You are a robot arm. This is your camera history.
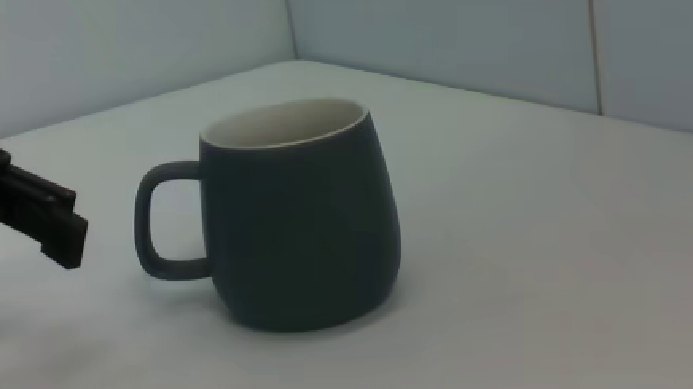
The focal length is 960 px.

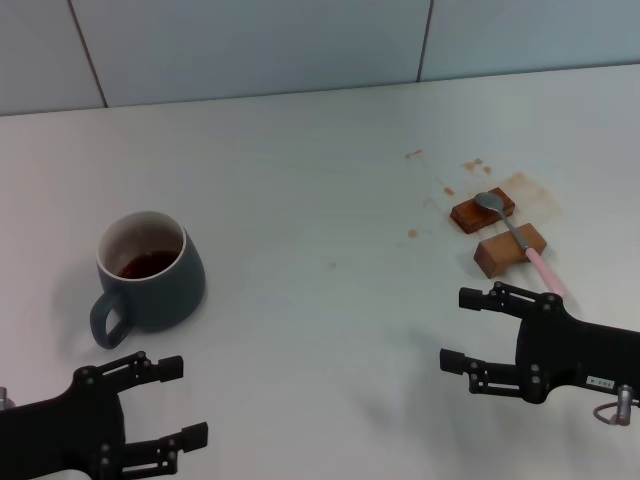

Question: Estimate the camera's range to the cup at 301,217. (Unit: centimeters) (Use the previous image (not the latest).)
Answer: 43.2

